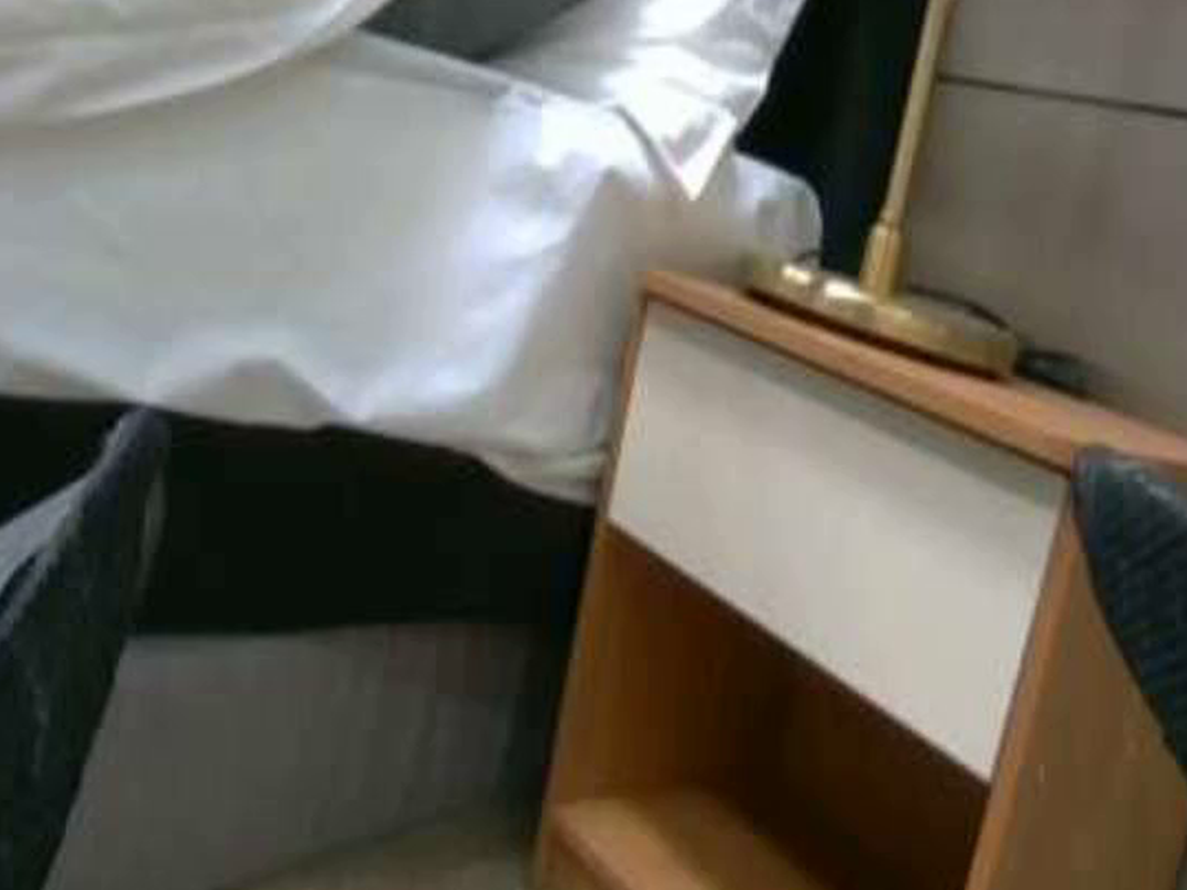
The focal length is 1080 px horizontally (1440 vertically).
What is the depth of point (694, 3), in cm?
89.9
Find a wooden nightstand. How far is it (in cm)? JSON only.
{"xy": [868, 816], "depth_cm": 97.9}
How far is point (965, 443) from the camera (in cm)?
61.9
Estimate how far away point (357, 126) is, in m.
0.707
